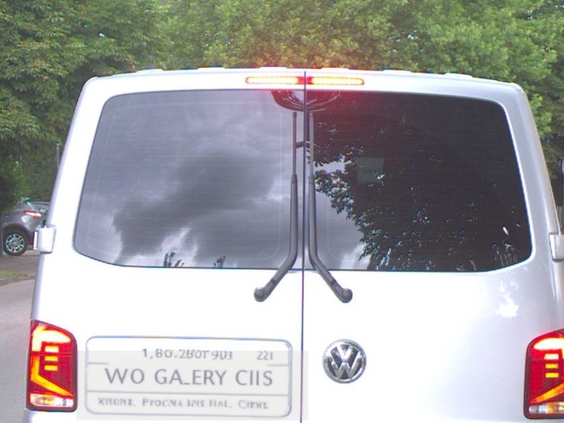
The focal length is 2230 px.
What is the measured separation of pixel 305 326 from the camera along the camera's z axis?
22.9ft

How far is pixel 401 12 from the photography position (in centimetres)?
7715

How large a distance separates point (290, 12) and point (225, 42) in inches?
110

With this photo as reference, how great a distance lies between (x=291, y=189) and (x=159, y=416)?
0.82 meters

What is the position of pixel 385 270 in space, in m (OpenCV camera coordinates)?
(0.32, 0.18, 6.96)

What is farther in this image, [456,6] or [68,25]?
[456,6]

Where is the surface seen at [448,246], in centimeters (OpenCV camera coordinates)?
(52, 11, 694)

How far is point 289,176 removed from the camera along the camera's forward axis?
22.8 feet

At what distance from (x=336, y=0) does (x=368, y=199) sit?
236ft

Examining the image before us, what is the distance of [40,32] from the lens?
152 feet

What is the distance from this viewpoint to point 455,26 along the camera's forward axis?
254 feet

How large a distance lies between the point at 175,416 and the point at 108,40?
133 feet

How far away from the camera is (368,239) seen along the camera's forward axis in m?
7.00

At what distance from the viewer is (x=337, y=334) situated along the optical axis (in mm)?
6976

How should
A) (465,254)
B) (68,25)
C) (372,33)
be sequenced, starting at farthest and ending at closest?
(372,33)
(68,25)
(465,254)

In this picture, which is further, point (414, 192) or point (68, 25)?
point (68, 25)

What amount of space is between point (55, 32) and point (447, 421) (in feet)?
130

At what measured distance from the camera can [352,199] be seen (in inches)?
275

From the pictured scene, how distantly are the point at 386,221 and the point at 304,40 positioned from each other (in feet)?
232

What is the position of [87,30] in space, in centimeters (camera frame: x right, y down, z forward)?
(-404, -374, 4648)

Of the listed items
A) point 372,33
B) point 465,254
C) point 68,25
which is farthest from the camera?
point 372,33

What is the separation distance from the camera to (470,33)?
7736 cm
